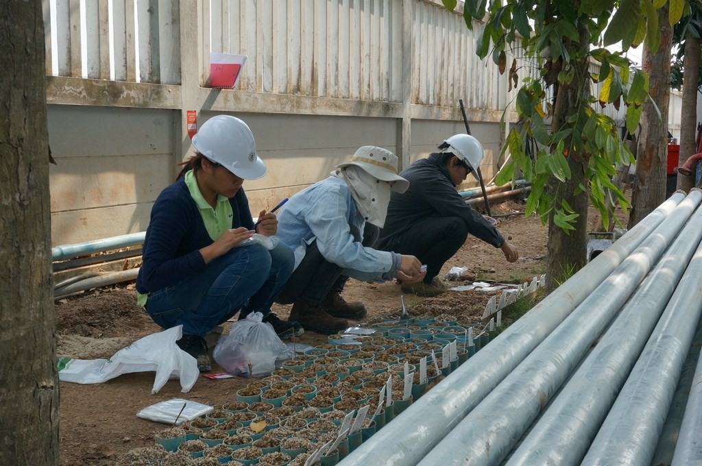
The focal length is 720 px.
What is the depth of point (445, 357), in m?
2.771
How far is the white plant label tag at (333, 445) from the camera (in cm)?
183.0
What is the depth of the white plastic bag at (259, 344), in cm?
306.2
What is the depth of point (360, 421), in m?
1.935
